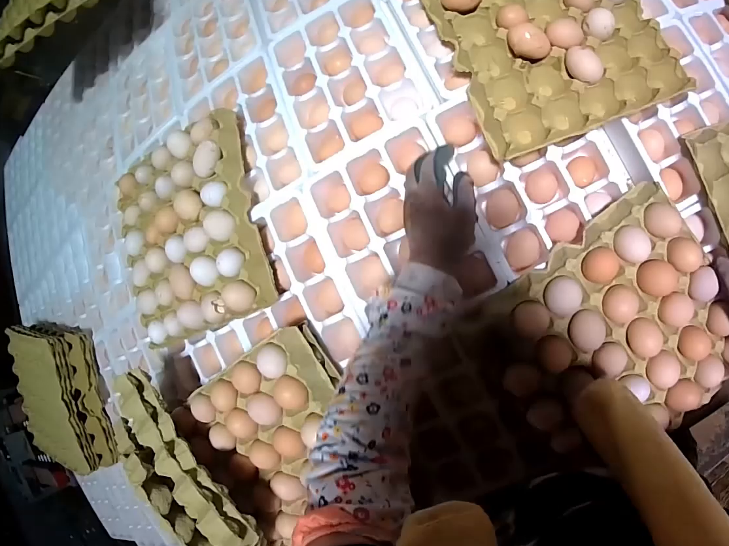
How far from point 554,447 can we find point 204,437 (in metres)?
0.453

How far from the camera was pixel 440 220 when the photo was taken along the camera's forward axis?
14.49 inches

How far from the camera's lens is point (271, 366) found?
0.458 metres

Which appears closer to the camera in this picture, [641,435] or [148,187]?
[641,435]

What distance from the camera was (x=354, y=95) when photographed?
0.519 metres

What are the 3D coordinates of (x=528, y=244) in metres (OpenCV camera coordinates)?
(0.198, -0.034, 0.458)

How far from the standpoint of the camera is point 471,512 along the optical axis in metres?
0.201

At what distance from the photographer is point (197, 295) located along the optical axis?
1.759 ft

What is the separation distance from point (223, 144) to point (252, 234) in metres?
0.137

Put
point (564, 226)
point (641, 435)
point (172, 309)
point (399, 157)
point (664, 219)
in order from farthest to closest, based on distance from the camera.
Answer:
point (172, 309) → point (399, 157) → point (564, 226) → point (664, 219) → point (641, 435)

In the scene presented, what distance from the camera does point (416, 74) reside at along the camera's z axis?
471 millimetres

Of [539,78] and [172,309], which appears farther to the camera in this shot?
[172,309]

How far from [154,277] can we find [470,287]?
0.466 metres

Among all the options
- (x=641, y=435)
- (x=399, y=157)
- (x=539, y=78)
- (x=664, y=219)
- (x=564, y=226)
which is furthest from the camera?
(x=399, y=157)

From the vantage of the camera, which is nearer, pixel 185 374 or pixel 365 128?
pixel 365 128

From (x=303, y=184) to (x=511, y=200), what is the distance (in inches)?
10.72

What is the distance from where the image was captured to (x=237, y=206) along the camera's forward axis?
534mm

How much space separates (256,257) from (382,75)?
0.296 meters

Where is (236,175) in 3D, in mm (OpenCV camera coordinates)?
(-186, -129, 535)

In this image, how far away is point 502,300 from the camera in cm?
43.0

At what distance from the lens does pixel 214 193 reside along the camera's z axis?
0.517m

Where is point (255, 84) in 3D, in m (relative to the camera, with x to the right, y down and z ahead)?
(-0.190, -0.289, 0.581)

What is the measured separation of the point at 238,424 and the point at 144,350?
0.949 feet
